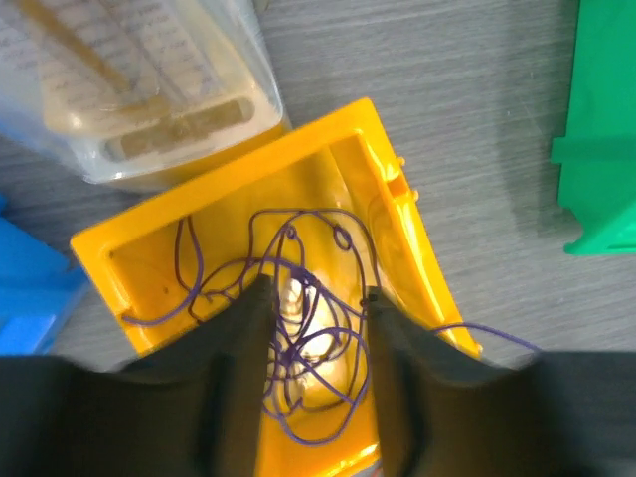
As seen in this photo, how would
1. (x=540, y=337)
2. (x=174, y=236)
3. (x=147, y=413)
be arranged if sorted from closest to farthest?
1. (x=147, y=413)
2. (x=174, y=236)
3. (x=540, y=337)

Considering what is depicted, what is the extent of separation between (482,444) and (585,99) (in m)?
0.242

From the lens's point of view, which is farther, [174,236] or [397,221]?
[174,236]

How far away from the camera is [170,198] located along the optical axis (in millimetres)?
153

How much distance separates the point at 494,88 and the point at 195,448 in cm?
24.2

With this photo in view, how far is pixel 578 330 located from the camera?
0.274 meters

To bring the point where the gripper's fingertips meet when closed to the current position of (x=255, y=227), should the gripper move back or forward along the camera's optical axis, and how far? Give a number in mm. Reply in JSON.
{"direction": "forward", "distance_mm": 83}

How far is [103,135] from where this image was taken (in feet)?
0.495

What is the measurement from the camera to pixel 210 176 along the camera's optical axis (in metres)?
0.154

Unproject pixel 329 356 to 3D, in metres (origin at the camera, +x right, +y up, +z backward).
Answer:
(0.007, -0.069, -0.251)

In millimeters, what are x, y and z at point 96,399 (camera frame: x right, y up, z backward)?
(-20, -15, -39)

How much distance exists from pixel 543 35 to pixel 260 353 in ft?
0.779

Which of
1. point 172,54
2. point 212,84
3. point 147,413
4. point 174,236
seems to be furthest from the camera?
point 174,236

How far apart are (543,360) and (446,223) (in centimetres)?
22.3

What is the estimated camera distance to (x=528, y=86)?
241 mm

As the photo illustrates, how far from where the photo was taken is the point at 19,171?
0.216 m

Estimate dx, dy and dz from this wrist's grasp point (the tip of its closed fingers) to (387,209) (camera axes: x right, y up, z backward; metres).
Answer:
(0.027, 0.030, -0.017)

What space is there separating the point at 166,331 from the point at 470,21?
22.0 cm

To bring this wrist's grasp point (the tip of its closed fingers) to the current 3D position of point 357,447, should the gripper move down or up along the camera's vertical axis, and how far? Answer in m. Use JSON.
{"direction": "down", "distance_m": 0.090}

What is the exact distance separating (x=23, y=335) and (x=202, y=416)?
15.6 cm

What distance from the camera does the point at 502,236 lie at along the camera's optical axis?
10.04 inches

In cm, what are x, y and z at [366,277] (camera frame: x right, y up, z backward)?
(2.8, -2.2, -24.5)

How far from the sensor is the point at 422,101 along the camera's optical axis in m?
0.235

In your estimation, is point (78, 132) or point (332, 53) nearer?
point (78, 132)

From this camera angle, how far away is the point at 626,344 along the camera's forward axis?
11.03 inches

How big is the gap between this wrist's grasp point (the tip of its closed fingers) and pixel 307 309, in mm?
95

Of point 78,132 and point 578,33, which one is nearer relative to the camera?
point 78,132
